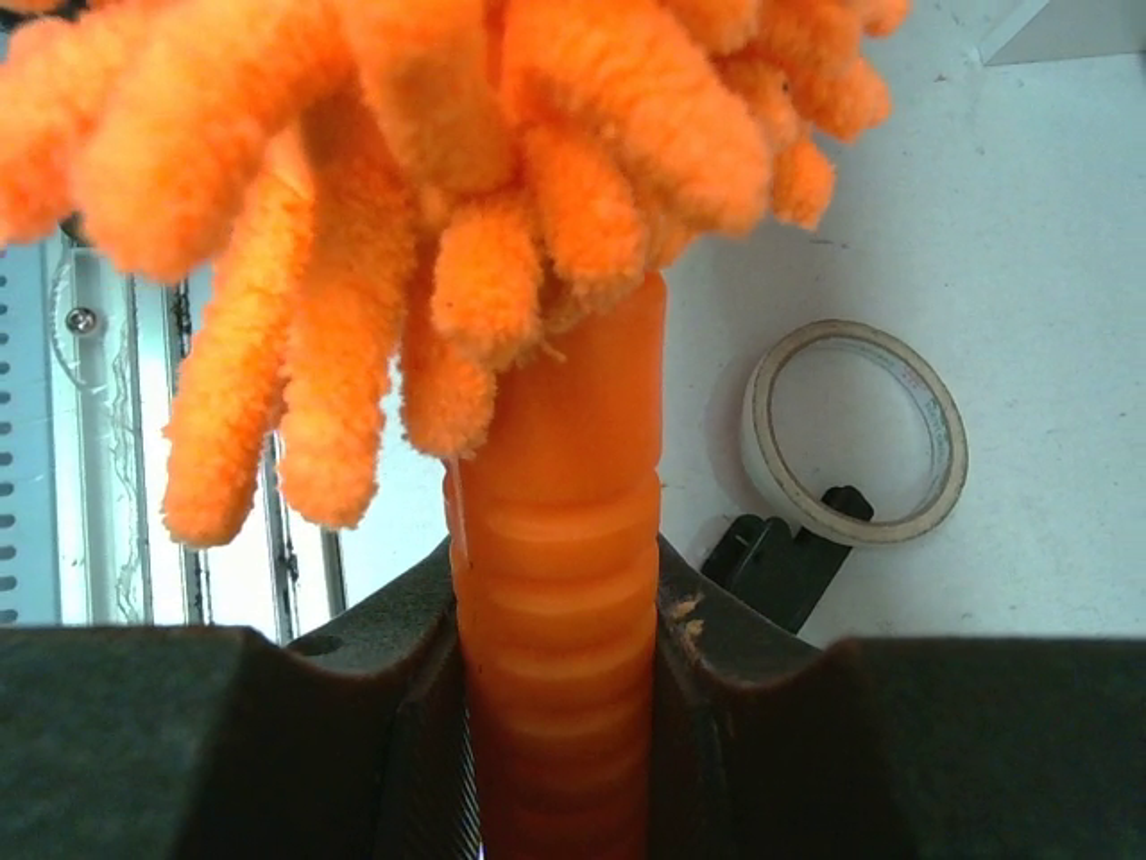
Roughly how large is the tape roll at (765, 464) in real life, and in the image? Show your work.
Actual size: about 9.4 cm
Opposite edges: (750, 383), (962, 489)
Apparent size = sqrt((962 - 750)^2 + (489 - 383)^2) = 237 px
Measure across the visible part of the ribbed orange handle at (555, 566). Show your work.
Actual size: about 2.3 cm
Opposite edges: (453, 564), (656, 568)
Apparent size = sqrt((656 - 453)^2 + (568 - 564)^2) = 203 px
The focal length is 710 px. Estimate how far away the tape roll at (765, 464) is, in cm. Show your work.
Distance = focal length * actual size / apparent size = 710 * 9.4 / 237 = 28.2 cm
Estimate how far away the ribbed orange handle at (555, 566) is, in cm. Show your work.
Distance = focal length * actual size / apparent size = 710 * 2.3 / 203 = 8.0 cm
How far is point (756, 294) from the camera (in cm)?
29.9
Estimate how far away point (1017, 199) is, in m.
0.33
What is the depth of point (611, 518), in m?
0.07
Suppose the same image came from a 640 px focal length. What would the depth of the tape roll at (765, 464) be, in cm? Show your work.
Distance = focal length * actual size / apparent size = 640 * 9.4 / 237 = 25.4 cm
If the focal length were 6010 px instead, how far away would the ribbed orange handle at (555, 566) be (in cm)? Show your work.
Distance = focal length * actual size / apparent size = 6010 * 2.3 / 203 = 68.1 cm
